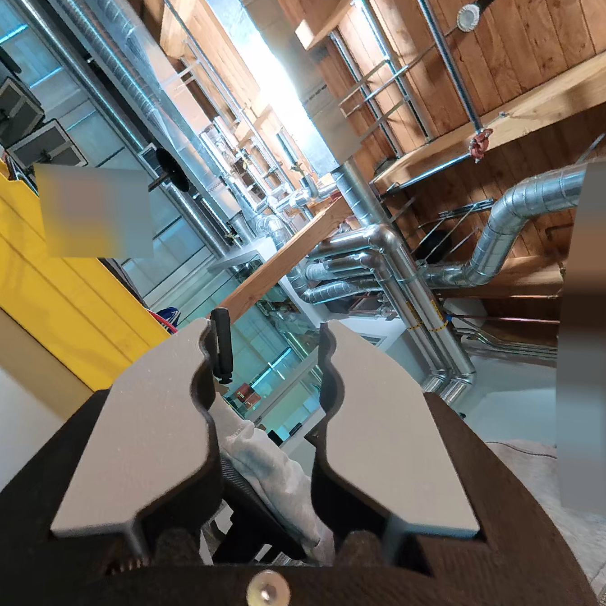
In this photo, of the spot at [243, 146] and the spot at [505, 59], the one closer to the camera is the spot at [505, 59].
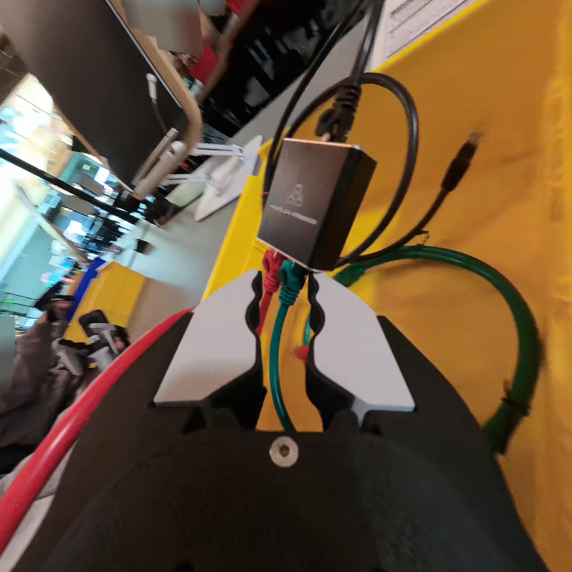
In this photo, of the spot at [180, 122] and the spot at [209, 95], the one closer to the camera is the spot at [180, 122].
